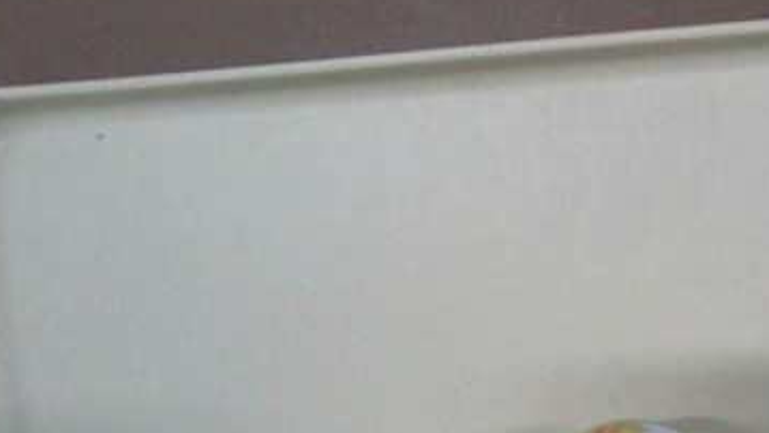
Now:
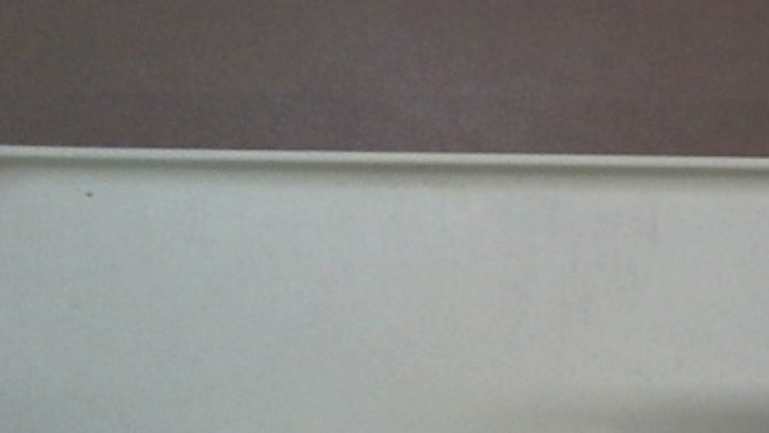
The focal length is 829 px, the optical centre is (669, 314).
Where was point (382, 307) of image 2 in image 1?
[420, 230]
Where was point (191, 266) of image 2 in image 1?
[213, 204]
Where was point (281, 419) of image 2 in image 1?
[323, 363]
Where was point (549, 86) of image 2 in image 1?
out of view
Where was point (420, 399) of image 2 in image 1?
[470, 330]
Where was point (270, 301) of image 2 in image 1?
[300, 234]
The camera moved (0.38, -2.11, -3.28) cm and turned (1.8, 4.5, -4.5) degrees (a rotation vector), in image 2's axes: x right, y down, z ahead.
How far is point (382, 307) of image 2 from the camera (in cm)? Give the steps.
In image 1: (420, 230)
Lens distortion: small
Without the rotation = (420, 230) rotated by (-1.8, -4.5, 4.5) degrees = (355, 232)
Shift in y = 232 - 307 = -75 px
Pixels from centre = 232 - 314 = -82 px
Depth = (focal length * move down - pixels from centre * move ahead) / shift = (829 * (-2.11) - (-82) * (-3.28)) / (-75) = (-1749.19 - 268.96) / (-75) = -2018.15 / (-75) = 26.9 cm
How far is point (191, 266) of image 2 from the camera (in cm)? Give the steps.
In image 1: (213, 204)
Lens distortion: small
Without the rotation = (213, 204) rotated by (-1.8, -4.5, 4.5) degrees = (136, 186)
Shift in y = 186 - 266 = -80 px
Pixels from centre = 186 - 314 = -128 px
Depth = (focal length * move down - pixels from centre * move ahead) / shift = (829 * (-2.11) - (-128) * (-3.28)) / (-80) = (-1749.19 - 419.84) / (-80) = -2169.03 / (-80) = 27.1 cm
